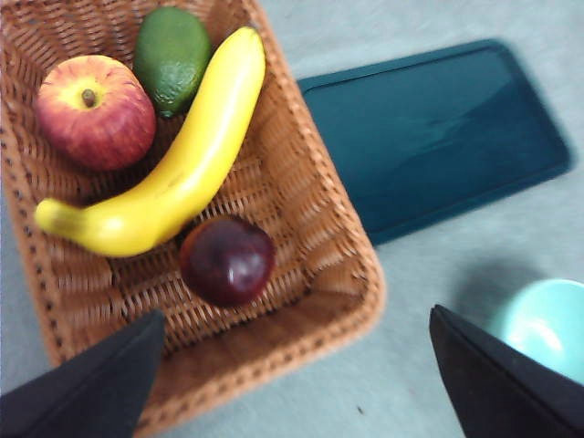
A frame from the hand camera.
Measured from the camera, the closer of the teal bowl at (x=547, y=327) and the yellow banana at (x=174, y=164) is the yellow banana.
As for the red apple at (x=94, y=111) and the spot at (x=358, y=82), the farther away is the spot at (x=358, y=82).
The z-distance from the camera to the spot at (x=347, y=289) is 281 millimetres.
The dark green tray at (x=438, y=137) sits 391 millimetres from the camera.
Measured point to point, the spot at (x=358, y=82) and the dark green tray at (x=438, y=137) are 91 millimetres apart.
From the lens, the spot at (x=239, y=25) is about 319 millimetres away.
